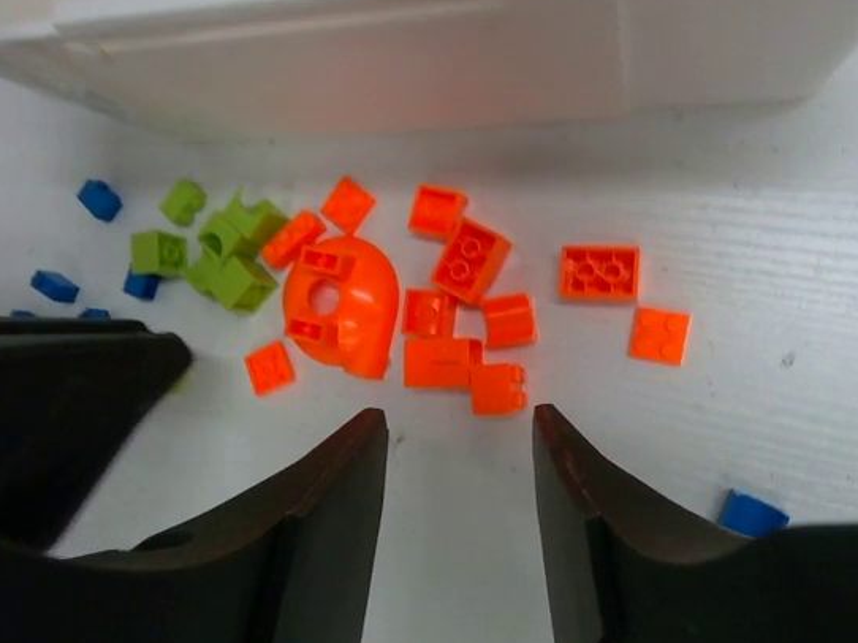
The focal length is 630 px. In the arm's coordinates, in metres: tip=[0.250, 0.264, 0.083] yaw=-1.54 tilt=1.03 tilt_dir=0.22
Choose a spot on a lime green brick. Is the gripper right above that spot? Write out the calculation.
Lime green brick: pixel (159, 251)
Spot straight below the gripper: (509, 418)
Offset right in the picture ≈ -0.135 m
Offset up in the picture ≈ 0.065 m
Picture right, in the arm's axes = (cos(yaw), sin(yaw)) = (cos(-1.54), sin(-1.54)) = (0.031, -1.000)
Picture up, in the arm's axes = (-sin(yaw), cos(yaw)) = (1.000, 0.031)
Move = offset right × picture right + offset up × picture up = -0.135 × (0.031, -1.000) + 0.065 × (1.000, 0.031) = (0.061, 0.137) m
New position = tip + move = (0.250, 0.264) + (0.061, 0.137) = (0.311, 0.401) m
Length of the move = √(0.061² + 0.137²) = 0.150 m
Lined up (within 0.02 m)? 0.150 ≥ 0.02, so no
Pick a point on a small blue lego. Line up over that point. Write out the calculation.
Small blue lego: pixel (54, 285)
Spot straight below the gripper: (509, 418)
Offset right in the picture ≈ -0.193 m
Offset up in the picture ≈ 0.057 m
Picture right, in the arm's axes = (cos(yaw), sin(yaw)) = (cos(-1.54), sin(-1.54)) = (0.031, -1.000)
Picture up, in the arm's axes = (-sin(yaw), cos(yaw)) = (1.000, 0.031)
Move = offset right × picture right + offset up × picture up = -0.193 × (0.031, -1.000) + 0.057 × (1.000, 0.031) = (0.051, 0.195) m
New position = tip + move = (0.250, 0.264) + (0.051, 0.195) = (0.301, 0.459) m
Length of the move = √(0.051² + 0.195²) = 0.202 m
Lined up already (within 0.02 m)? 0.202 ≥ 0.02, so no
